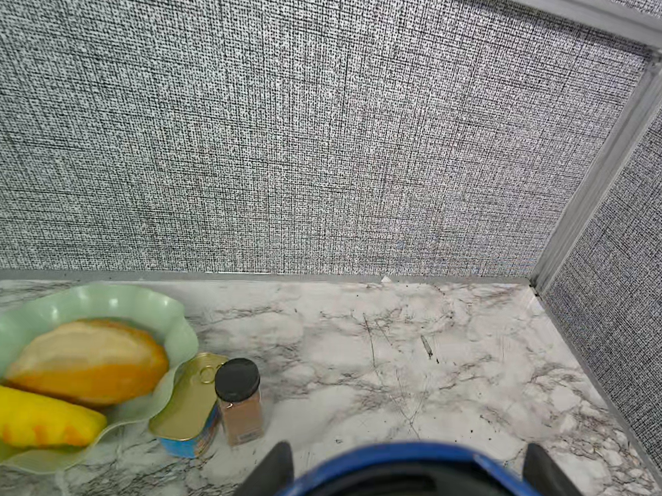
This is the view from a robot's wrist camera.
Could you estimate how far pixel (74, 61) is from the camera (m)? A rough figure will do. 0.48 metres
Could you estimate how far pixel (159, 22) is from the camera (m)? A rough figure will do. 0.46 metres
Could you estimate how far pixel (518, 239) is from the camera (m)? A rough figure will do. 0.66 metres
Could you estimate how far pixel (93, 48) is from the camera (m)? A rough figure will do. 0.48 metres
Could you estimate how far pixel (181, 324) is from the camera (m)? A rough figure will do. 0.48 metres
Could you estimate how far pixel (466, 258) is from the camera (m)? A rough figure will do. 0.68 metres
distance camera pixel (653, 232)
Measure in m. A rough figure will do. 0.46 metres
